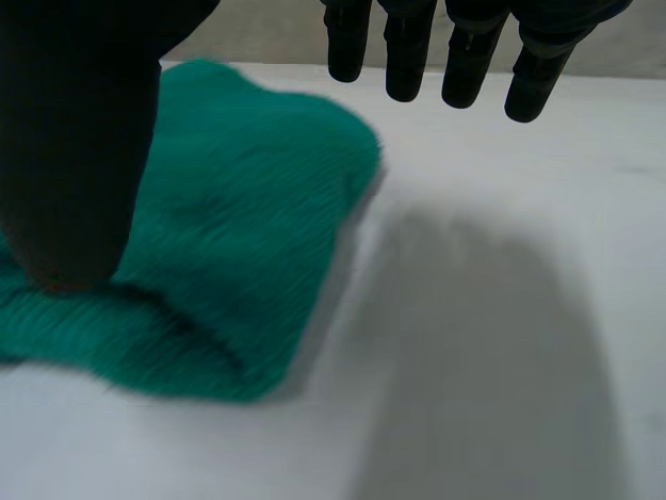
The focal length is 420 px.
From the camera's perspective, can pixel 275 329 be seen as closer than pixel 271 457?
No

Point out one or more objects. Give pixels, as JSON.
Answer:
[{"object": "green cloth", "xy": [240, 241]}]

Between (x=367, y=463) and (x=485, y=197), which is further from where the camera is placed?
(x=485, y=197)

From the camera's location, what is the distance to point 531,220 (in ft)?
0.692

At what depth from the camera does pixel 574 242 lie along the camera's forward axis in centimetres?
19.3

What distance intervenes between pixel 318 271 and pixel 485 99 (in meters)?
0.366

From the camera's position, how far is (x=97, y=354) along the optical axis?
0.426 feet

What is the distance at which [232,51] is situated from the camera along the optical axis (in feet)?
2.517

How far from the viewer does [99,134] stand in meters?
0.067

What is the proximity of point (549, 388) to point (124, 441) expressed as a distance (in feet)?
0.409

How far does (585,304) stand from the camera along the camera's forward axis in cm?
15.8

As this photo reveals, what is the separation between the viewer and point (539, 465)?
0.109 m

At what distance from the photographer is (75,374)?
0.440ft

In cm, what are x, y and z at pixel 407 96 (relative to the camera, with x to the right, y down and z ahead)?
(2.8, -5.7, 15.7)

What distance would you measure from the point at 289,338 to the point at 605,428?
0.096 meters

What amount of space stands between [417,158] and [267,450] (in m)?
0.220

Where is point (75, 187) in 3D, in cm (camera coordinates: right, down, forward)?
(-4.6, -1.1, 7.3)

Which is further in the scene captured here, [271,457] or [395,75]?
[395,75]
